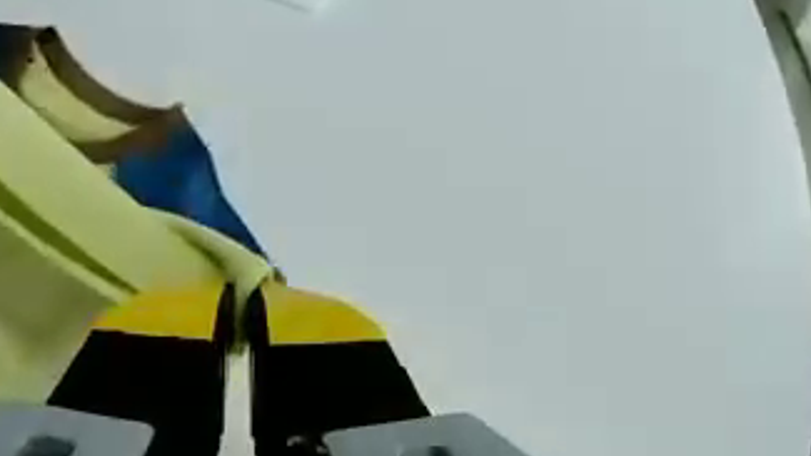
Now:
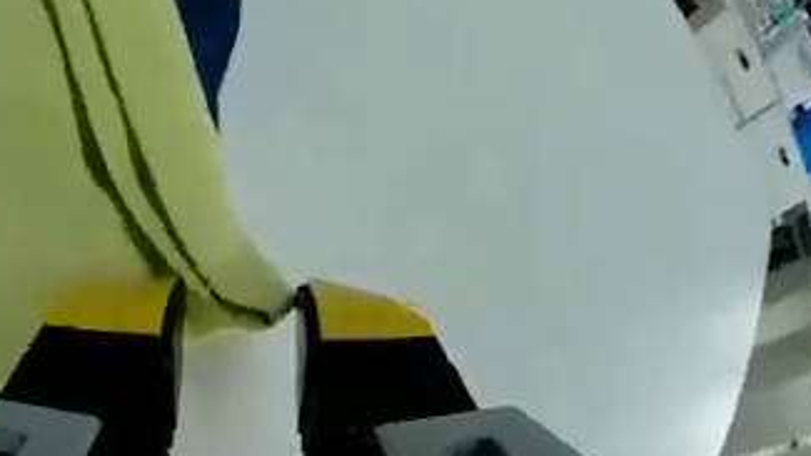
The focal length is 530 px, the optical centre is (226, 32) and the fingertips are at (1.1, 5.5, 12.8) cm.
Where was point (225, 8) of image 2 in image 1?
[196, 158]
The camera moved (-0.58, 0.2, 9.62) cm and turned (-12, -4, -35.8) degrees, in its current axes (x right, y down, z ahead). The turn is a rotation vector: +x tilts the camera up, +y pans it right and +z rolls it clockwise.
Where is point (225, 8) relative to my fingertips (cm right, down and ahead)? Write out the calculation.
In image 1: (196, 158)
Lens distortion: too large to triangulate
Depth by eye ≈ 17.6 cm
Right of the camera = (x − centre x) × depth / focal length = (225 − 226) × 17.6 / 530 = 0.0 cm
Down from the camera = (y − centre y) × depth / focal length = (8 − 32) × 17.6 / 530 = -0.8 cm
From the fingertips = (right, down, depth) − fingertips = (0.0, -0.8, 17.6) − (1.1, 5.5, 12.8) = (-1.1, -6.3, 4.8) cm
Between the fingers? no
